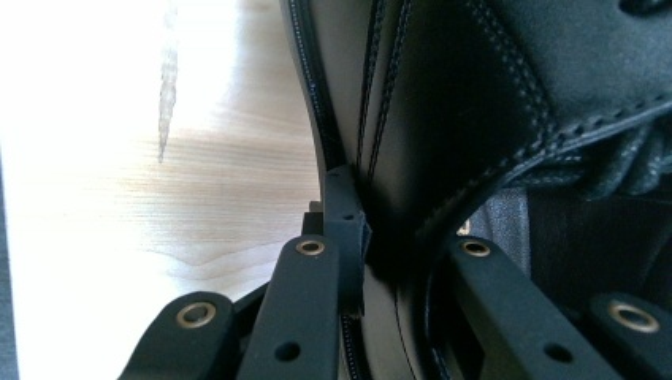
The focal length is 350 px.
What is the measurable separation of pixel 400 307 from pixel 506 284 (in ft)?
0.084

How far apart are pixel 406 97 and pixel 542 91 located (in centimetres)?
2.6

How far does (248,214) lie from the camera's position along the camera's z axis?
23.2cm

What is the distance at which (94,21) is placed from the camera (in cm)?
17.8

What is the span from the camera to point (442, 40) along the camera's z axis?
0.068m

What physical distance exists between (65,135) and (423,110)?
0.656ft

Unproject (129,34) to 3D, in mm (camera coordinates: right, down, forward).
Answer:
(-112, -85, 184)

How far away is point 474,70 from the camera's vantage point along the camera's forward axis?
0.065 meters

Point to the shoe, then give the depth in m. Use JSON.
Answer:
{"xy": [490, 119], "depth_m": 0.064}

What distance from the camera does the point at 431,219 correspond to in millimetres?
73

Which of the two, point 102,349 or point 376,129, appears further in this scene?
point 102,349

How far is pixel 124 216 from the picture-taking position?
8.08 inches

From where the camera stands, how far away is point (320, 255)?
74 millimetres

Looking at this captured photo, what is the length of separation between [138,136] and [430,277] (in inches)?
7.44

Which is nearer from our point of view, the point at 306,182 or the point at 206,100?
the point at 206,100

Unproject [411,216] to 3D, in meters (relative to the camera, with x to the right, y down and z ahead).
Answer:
(0.017, 0.006, 0.078)

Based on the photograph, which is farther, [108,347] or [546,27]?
[108,347]

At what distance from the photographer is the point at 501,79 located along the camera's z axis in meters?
0.063
